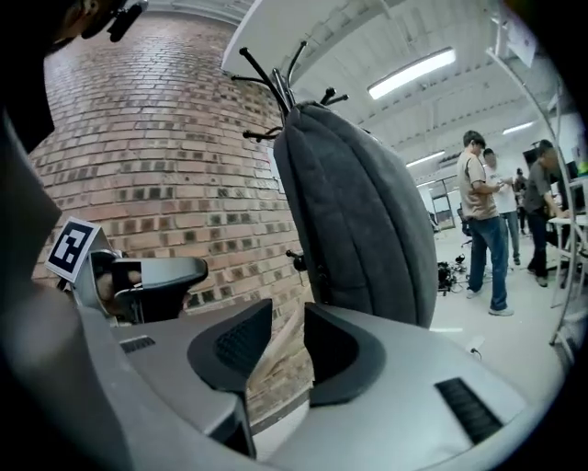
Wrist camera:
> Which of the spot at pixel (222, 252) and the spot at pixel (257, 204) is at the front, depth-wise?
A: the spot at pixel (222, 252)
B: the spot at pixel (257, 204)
A: the spot at pixel (222, 252)
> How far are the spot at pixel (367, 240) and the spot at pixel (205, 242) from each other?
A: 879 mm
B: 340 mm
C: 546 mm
C: 546 mm
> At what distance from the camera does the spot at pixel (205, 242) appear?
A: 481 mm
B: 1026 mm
A: 481 mm
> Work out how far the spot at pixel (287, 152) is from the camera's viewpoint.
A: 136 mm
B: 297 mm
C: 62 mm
A: 136 mm
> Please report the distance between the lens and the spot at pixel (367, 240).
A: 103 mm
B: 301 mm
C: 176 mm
A: 103 mm
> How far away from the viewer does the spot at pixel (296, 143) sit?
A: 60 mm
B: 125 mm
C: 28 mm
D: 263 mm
B: 125 mm
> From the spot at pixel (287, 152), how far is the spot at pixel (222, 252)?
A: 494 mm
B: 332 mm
A: 494 mm
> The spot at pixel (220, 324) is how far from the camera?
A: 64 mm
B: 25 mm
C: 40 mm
A: 64 mm
